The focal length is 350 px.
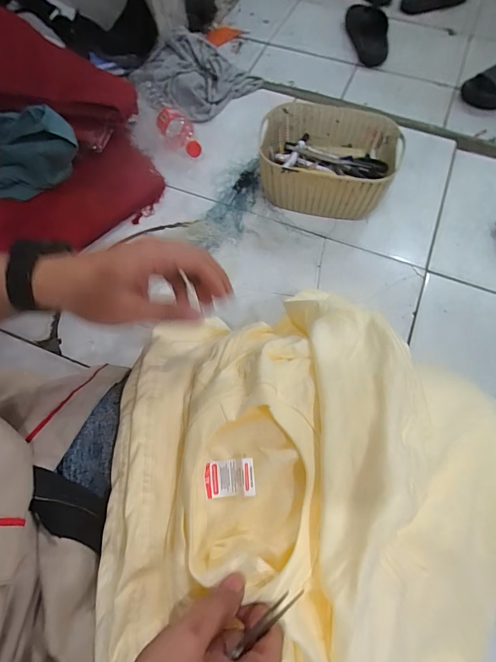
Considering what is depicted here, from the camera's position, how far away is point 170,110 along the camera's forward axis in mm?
766

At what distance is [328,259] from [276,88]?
578mm

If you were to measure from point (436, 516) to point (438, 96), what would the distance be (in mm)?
1122

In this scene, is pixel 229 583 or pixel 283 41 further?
pixel 283 41

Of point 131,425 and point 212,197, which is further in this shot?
point 212,197

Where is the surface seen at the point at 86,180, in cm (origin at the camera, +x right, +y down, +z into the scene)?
(-29.6, -27.7, 66.7)

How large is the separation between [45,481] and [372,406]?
0.961 ft

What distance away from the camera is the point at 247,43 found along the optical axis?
3.684ft

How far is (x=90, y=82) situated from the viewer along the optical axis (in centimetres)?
68.3

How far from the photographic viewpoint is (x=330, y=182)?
0.60m

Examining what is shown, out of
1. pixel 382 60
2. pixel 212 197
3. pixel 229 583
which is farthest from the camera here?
pixel 382 60

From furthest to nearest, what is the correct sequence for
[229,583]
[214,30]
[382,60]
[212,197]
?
1. [214,30]
2. [382,60]
3. [212,197]
4. [229,583]

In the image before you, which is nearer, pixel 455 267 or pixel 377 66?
pixel 455 267

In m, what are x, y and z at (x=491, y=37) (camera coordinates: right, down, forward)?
(0.751, -0.901, 1.046)

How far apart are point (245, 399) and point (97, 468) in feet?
0.49

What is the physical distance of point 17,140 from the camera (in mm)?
558

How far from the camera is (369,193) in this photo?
607 millimetres

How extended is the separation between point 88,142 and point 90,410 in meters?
0.49

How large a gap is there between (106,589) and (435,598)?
0.29 metres

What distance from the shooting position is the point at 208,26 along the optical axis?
119.3cm

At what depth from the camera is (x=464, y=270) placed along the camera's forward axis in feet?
2.07

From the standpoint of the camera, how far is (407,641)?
0.970ft

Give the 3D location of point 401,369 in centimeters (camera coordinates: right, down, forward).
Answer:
(14.8, 3.8, 33.0)
